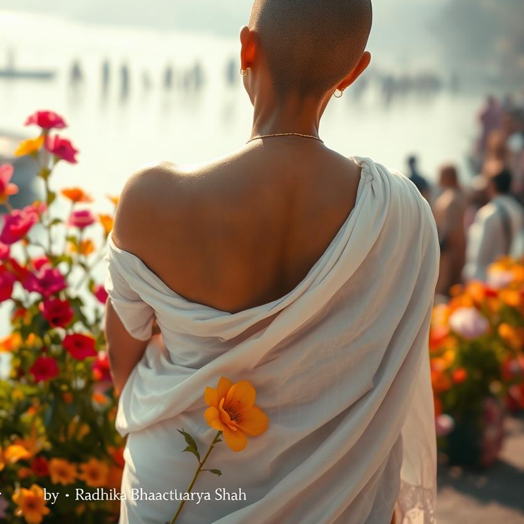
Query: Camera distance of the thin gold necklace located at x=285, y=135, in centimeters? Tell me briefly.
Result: Close to 155 cm.
